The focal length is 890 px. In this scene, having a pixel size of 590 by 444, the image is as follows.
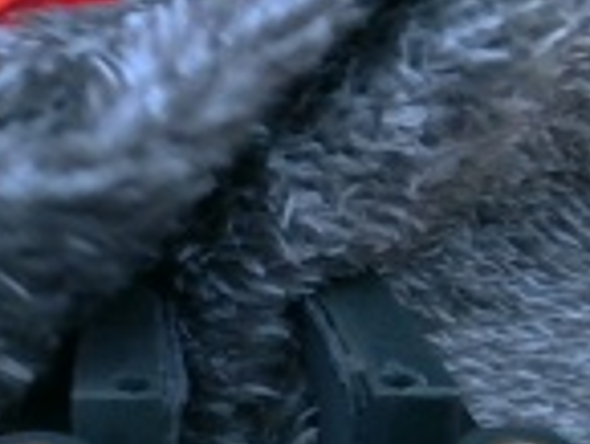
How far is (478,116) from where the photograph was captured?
92mm

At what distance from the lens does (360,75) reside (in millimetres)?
87

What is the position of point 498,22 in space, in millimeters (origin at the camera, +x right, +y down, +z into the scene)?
(19, -19, 90)

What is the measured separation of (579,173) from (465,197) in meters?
0.015

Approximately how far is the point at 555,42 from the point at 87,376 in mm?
57

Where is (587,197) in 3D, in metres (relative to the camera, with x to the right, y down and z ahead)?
(0.032, -0.003, 0.105)

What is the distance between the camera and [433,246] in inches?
3.89

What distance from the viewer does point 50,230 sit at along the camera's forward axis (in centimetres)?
7.7

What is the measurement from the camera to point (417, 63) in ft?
0.291

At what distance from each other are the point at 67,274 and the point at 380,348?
29 mm

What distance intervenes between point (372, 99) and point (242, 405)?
1.27 inches

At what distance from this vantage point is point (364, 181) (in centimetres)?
8.8

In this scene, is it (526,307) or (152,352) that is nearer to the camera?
(152,352)

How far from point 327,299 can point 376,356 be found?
0.41 inches

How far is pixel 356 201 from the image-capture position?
3.47 inches

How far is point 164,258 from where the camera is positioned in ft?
0.288

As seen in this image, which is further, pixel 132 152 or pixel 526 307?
pixel 526 307

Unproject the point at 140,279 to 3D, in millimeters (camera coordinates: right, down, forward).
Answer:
(-16, 6, 87)

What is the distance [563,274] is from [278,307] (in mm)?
35

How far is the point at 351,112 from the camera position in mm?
87
